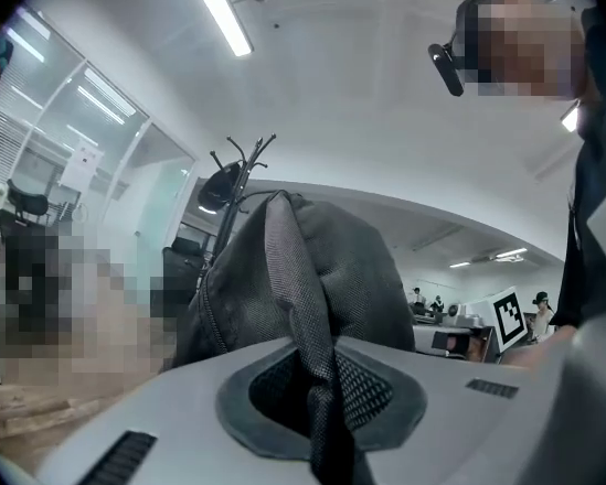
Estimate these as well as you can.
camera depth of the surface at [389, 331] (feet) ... 0.3
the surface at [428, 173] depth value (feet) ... 4.9
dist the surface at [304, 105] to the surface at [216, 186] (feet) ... 7.7
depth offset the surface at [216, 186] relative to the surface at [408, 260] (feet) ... -13.0
